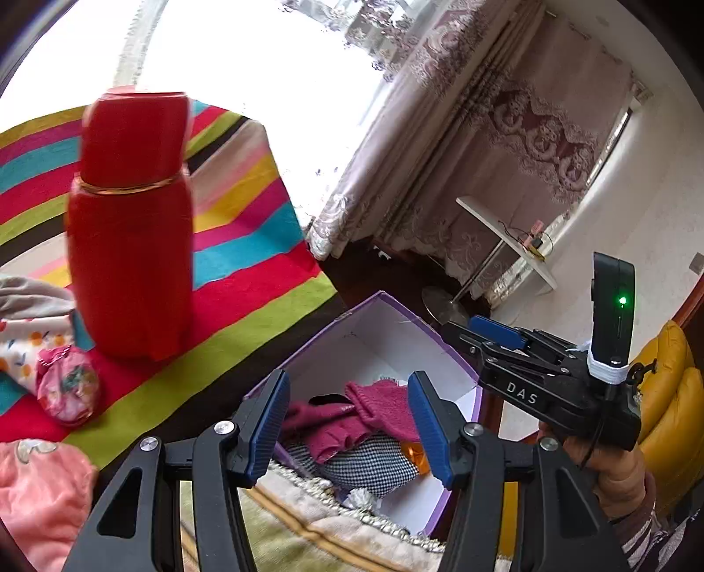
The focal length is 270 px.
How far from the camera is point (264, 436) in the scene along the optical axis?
0.079m

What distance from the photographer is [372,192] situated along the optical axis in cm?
131.6

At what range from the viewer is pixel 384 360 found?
0.486m

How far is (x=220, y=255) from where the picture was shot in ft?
1.140

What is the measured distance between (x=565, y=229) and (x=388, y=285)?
1.306m

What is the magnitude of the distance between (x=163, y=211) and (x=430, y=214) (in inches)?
73.89

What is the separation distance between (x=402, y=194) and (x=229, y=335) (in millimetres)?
1659

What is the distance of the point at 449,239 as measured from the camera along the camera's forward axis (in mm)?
1855

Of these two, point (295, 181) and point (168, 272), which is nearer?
point (168, 272)

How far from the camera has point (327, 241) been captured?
1.369m

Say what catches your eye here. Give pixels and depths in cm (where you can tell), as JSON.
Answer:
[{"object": "pink cloth", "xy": [35, 493]}, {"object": "striped cloth", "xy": [247, 264], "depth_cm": 36.2}, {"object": "floral pouch", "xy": [66, 392]}, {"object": "printed cloth", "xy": [27, 343]}, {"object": "tall red flask", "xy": [132, 229], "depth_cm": 13.2}]

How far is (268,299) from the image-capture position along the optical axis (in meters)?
0.339

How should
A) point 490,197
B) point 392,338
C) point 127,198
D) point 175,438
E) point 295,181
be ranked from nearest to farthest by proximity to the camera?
point 127,198, point 175,438, point 392,338, point 295,181, point 490,197

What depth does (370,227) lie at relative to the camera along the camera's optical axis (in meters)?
1.663

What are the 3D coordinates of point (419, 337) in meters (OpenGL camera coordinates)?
(0.120, -0.062, -0.442)

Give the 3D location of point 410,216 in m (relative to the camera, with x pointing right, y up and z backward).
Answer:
(0.435, 0.596, -1.822)

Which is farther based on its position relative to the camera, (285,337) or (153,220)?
(285,337)

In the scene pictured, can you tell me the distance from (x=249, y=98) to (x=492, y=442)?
0.899 meters
